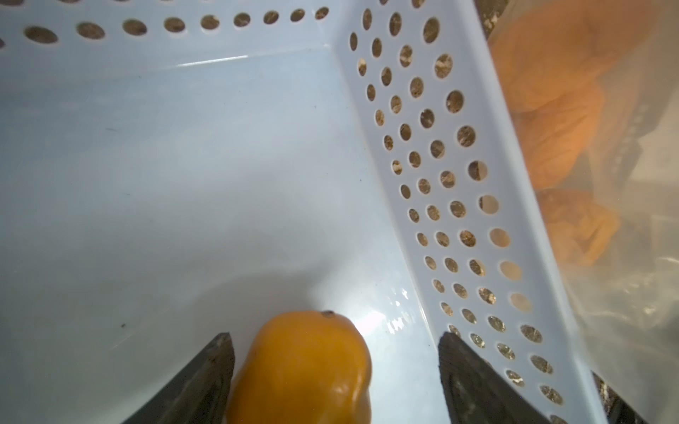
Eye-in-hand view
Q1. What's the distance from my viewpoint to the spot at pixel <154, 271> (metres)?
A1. I'd say 0.110 m.

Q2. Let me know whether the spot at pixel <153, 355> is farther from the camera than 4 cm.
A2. yep

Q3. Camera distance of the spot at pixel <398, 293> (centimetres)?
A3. It's 15.8 cm away.

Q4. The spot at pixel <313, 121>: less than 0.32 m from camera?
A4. yep

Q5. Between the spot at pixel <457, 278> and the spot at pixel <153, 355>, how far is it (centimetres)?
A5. Best guess: 15.4 cm.

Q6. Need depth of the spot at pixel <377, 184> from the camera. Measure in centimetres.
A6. Estimated at 15.8 cm.

